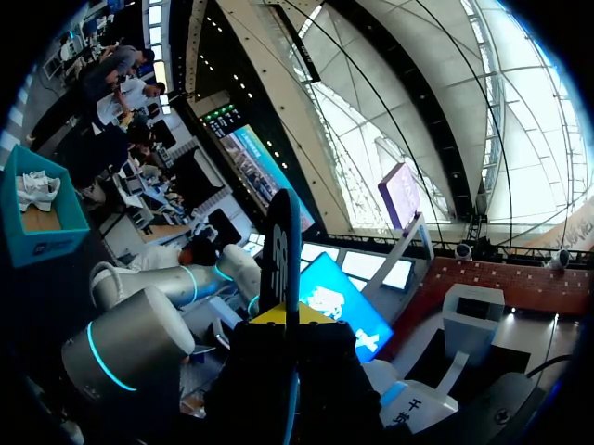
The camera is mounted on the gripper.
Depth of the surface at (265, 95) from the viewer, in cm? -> roughly 471.2 cm
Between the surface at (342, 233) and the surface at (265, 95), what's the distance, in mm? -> roughly 4979 mm
